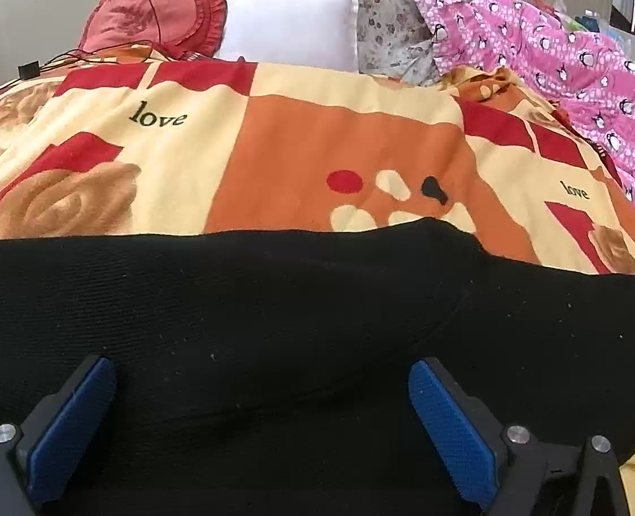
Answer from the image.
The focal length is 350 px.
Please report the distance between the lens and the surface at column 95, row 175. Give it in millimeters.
205 mm
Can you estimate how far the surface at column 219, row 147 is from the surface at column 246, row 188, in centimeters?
5.7 cm
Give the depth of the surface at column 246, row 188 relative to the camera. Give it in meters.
0.220 m
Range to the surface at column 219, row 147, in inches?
9.9 in
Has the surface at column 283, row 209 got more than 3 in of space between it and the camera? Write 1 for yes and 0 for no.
1
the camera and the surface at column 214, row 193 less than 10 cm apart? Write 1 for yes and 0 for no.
0
